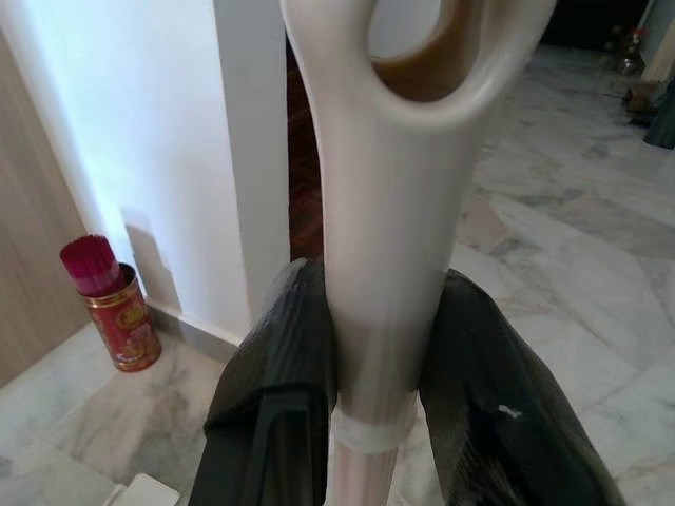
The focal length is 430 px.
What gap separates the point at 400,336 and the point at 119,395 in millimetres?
1015

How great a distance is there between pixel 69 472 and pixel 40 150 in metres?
0.62

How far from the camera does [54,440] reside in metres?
0.85

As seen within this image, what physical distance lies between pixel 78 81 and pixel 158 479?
723 mm

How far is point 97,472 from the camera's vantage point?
809 mm

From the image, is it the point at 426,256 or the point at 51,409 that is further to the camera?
the point at 51,409

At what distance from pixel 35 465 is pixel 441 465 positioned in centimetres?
101.9

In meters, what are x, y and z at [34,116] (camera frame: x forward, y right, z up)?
(0.821, -0.581, 0.253)

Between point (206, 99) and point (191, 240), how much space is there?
0.30 meters

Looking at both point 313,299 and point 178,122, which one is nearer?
point 313,299

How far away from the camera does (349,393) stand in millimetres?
87

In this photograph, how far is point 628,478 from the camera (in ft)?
2.74

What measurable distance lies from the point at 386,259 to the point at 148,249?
3.055 feet

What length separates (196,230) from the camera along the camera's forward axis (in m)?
0.79

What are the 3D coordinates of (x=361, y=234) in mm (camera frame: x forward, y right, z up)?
(63, 3, 2)

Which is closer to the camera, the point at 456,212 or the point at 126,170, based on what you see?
the point at 456,212

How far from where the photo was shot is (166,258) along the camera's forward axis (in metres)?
0.89

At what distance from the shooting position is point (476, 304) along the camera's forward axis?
0.251 feet

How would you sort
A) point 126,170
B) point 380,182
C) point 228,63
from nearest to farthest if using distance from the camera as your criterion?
1. point 380,182
2. point 228,63
3. point 126,170

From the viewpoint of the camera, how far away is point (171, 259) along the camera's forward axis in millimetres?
884

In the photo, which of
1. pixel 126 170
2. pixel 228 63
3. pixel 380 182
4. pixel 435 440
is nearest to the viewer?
pixel 380 182

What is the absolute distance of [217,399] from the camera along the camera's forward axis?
66 mm

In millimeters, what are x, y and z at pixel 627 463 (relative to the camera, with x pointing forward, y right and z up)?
(857, 576, -429)
